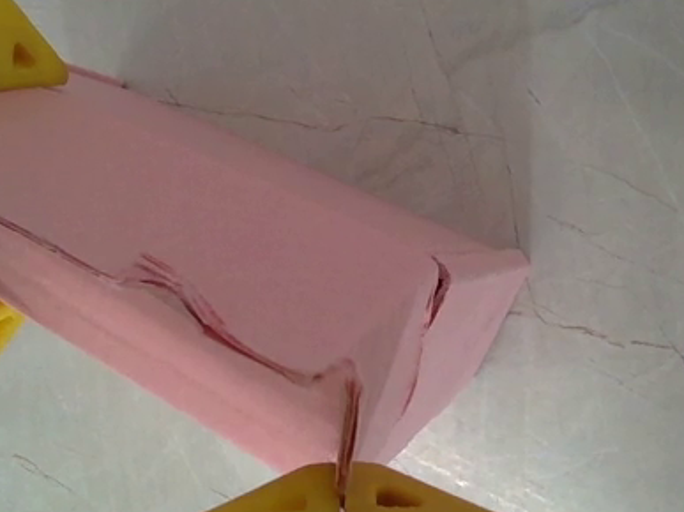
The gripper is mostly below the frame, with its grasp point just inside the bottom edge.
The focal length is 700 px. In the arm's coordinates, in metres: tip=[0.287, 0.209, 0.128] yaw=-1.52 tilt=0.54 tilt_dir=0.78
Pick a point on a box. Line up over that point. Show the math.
Box: at (218, 262)
Spot straight below the gripper: (485, 345)
Offset right in the image ≈ -0.028 m
Offset up in the image ≈ 0.030 m
Image right, in the arm's axes = (cos(yaw), sin(yaw)) = (cos(-1.52), sin(-1.52)) = (0.051, -0.999)
Image up, in the arm's axes = (-sin(yaw), cos(yaw)) = (0.999, 0.051)
Move = offset right * image right + offset up * image up = -0.028 * (0.051, -0.999) + 0.030 * (0.999, 0.051) = (0.029, 0.030) m
Target = tip + move = (0.287, 0.209) + (0.029, 0.030) = (0.316, 0.239) m
Length of the move = sqrt(0.029^2 + 0.030^2) = 0.042 m
Lined up before the move (within 0.02 m)? 0.042 >= 0.02, so no
